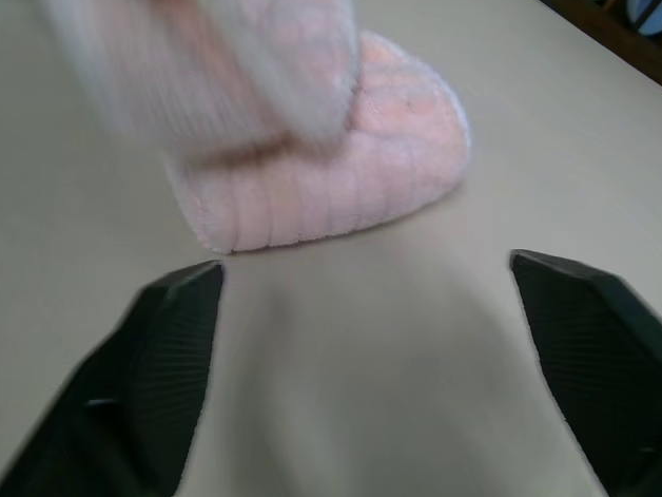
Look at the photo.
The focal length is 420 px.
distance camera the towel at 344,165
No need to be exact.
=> The z-distance from the camera to the towel at 344,165 is 0.15 m.
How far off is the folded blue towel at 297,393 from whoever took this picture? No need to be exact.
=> I don't see any folded blue towel in this image.
